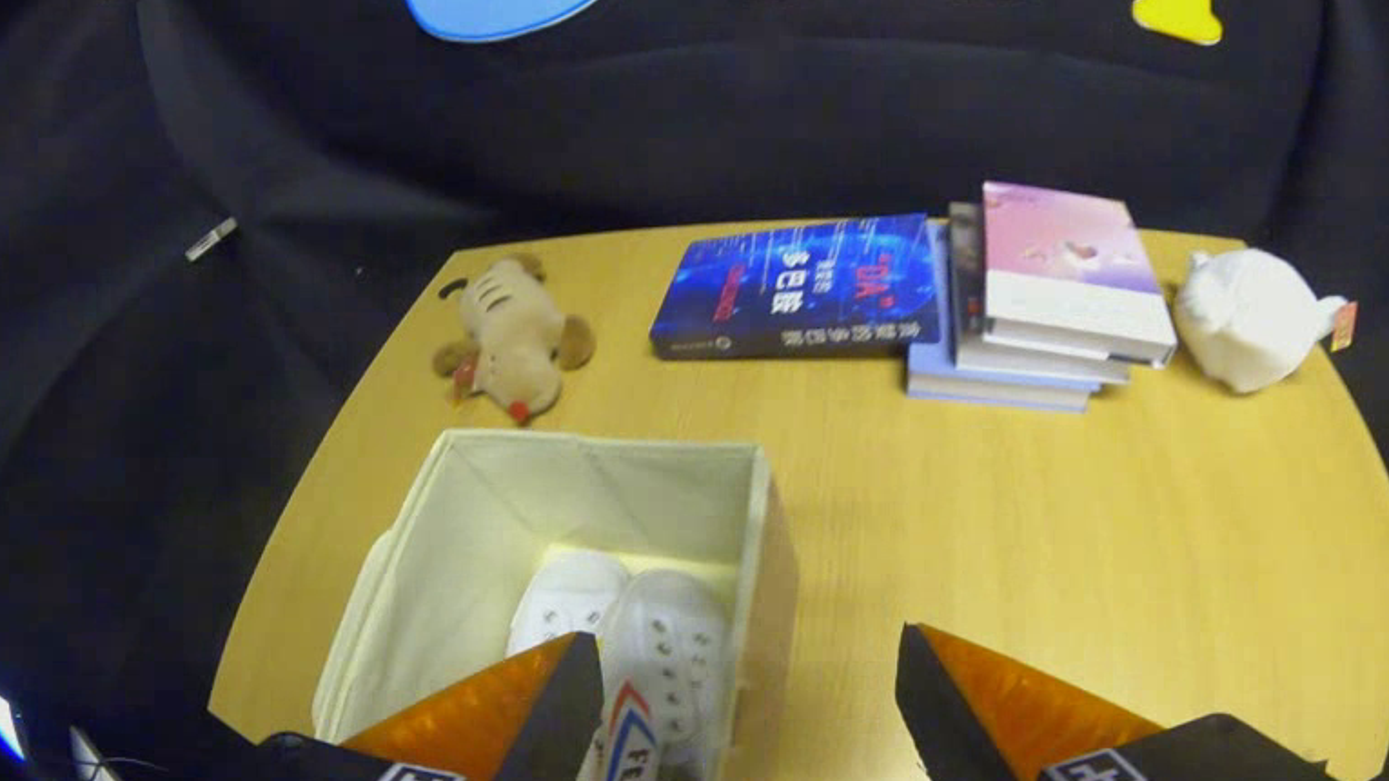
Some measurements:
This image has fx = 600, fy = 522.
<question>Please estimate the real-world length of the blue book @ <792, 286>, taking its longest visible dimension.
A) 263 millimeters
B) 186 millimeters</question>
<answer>A)</answer>
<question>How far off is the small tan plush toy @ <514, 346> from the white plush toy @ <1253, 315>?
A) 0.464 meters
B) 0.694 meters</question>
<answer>B)</answer>
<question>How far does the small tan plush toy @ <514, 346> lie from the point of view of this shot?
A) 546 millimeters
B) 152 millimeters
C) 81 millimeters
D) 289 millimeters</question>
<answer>A)</answer>
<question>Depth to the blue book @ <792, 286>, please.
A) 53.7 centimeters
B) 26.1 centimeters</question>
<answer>A)</answer>
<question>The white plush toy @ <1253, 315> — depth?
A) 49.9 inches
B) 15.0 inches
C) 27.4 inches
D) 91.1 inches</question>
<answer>B)</answer>
